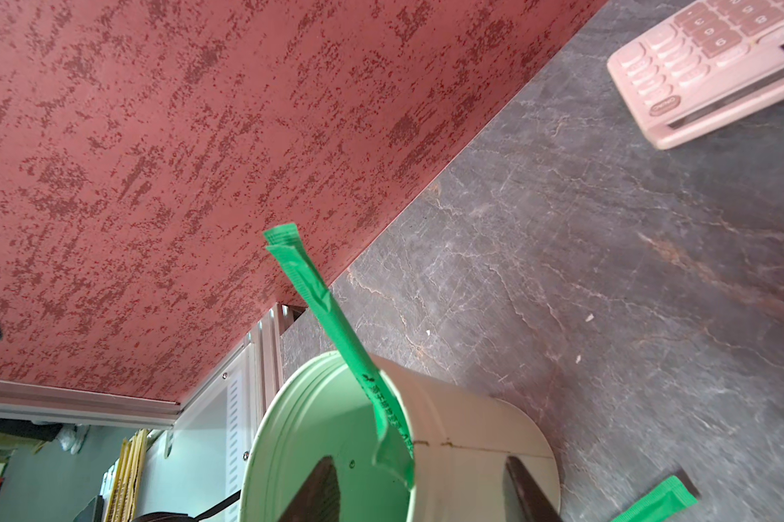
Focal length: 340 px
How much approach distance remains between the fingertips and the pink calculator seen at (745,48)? ~7.9 in.
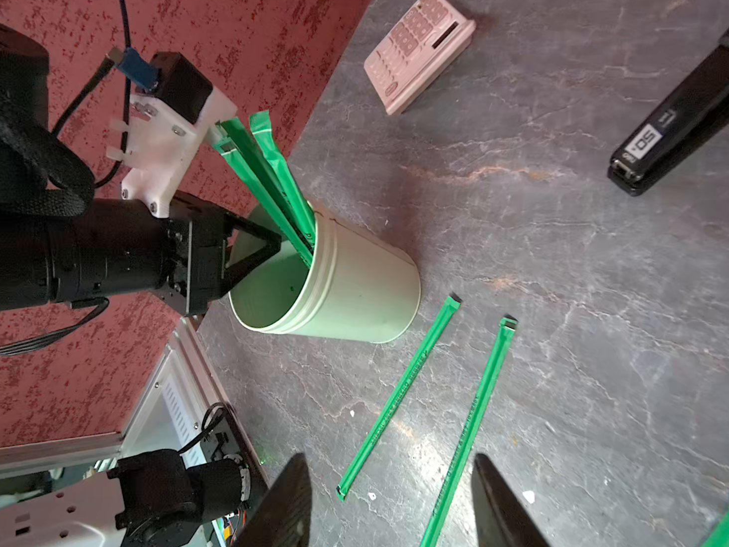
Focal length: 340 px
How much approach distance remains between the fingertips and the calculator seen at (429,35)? ~15.9 in.
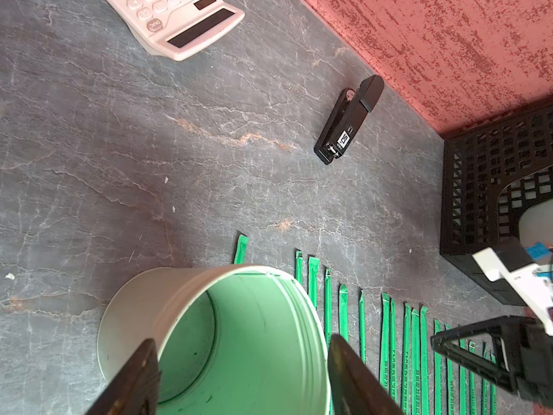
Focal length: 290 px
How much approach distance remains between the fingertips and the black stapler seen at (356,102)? ~14.5 in.
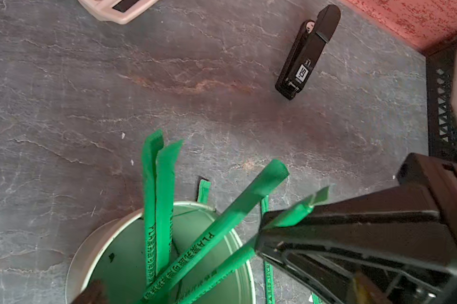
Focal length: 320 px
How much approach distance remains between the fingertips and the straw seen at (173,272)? ~3.3 in.
